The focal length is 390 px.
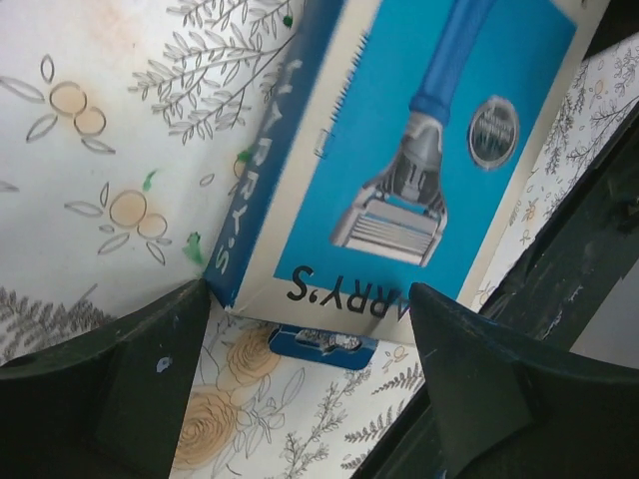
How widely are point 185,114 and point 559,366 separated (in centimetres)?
12.7

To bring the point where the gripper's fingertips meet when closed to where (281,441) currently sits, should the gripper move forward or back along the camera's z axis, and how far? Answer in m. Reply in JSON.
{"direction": "forward", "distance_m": 0.045}

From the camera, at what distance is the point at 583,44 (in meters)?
0.164

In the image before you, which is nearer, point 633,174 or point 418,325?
point 418,325

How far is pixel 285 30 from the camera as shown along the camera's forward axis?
0.467 feet

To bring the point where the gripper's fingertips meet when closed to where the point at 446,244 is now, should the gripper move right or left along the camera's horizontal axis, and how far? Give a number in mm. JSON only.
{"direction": "right", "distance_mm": 57}

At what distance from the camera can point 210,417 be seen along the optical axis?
0.557 ft

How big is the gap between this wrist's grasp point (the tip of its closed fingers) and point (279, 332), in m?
0.023

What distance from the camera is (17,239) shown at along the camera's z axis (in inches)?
4.63

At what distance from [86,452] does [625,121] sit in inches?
14.64

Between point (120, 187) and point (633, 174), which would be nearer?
point (120, 187)

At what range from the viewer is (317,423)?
0.672 feet

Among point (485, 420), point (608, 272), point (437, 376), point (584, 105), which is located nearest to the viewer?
point (485, 420)

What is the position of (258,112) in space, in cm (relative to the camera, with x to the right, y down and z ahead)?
(-2.0, -4.9, 14.5)

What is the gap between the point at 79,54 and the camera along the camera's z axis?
4.47 inches

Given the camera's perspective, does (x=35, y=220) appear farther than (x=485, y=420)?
Yes

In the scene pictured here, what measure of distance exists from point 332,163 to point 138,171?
0.065m

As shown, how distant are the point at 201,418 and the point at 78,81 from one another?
0.136m

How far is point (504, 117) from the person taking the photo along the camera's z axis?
156 millimetres

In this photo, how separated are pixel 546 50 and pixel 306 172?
0.116 meters

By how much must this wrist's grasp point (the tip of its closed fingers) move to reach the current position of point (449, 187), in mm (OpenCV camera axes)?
(56, -40, 4)

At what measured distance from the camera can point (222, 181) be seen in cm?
14.5

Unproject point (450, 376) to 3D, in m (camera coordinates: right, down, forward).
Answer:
(0.038, 0.036, 0.106)

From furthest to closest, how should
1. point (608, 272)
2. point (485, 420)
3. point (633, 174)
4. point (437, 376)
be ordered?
point (608, 272) → point (633, 174) → point (437, 376) → point (485, 420)

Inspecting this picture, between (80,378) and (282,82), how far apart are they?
0.355 ft

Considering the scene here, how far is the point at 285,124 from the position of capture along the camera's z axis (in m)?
0.126

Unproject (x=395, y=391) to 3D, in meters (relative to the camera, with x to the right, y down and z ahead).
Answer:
(0.050, 0.088, 0.232)
